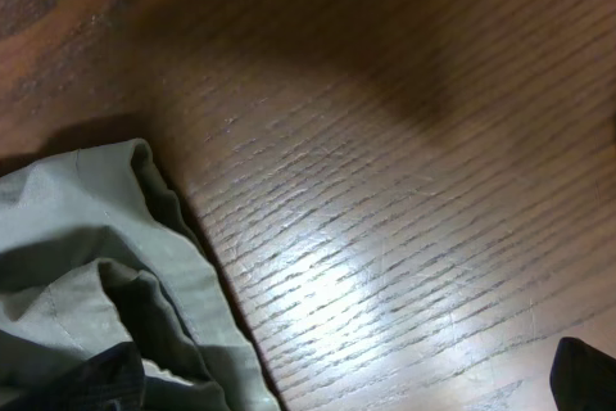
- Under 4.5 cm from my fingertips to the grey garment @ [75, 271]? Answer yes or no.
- No
